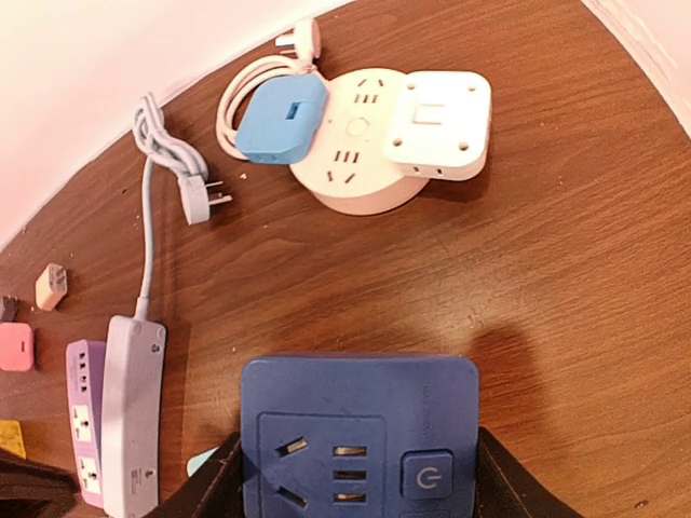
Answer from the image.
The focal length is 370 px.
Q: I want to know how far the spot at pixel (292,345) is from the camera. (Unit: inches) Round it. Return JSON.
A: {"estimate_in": 9}
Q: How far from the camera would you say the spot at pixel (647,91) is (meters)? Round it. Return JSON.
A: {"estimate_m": 0.19}
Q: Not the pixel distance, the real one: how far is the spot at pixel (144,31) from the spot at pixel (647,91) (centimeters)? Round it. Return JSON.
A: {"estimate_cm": 47}
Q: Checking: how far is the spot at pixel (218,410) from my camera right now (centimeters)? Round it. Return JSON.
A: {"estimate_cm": 24}
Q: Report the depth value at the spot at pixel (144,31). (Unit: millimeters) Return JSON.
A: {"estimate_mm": 298}
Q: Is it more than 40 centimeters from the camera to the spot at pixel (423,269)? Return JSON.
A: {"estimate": false}
